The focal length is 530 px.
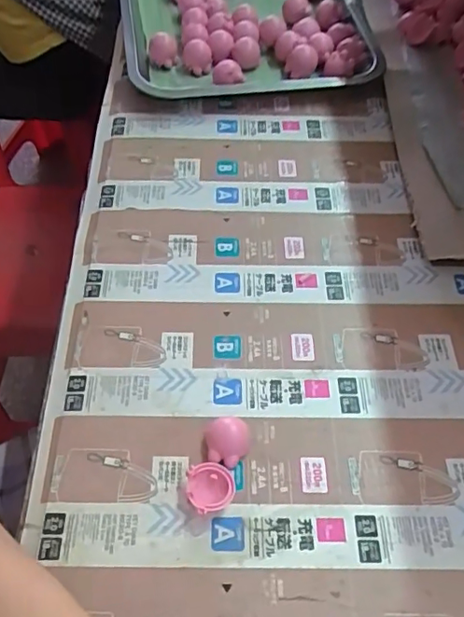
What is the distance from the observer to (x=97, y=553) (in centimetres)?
30.3

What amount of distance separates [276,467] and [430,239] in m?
0.228

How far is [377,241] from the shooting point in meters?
0.446

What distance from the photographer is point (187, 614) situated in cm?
28.6

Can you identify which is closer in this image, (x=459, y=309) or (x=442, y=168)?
(x=459, y=309)

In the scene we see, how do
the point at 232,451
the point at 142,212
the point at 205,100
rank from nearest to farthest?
1. the point at 232,451
2. the point at 142,212
3. the point at 205,100

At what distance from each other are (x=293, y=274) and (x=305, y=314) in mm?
39

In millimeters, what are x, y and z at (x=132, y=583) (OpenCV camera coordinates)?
(-58, 161, 295)

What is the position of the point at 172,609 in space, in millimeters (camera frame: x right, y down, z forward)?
(-34, 172, 287)

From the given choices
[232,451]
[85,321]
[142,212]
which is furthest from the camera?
[142,212]

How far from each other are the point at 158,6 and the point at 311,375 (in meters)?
0.509

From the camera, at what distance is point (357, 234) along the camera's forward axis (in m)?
0.449

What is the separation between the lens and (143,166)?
49.2 centimetres

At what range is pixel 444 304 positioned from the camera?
415mm

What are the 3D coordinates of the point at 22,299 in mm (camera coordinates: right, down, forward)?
(-291, -11, 728)

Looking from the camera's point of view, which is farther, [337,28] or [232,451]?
[337,28]

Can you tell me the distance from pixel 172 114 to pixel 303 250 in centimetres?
20.7

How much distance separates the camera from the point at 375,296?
415 millimetres

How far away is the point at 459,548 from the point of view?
1.021 ft

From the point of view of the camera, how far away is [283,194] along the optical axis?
47.6cm

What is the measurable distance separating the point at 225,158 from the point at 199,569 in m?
0.349

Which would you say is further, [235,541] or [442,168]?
[442,168]

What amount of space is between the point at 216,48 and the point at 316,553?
48.7cm
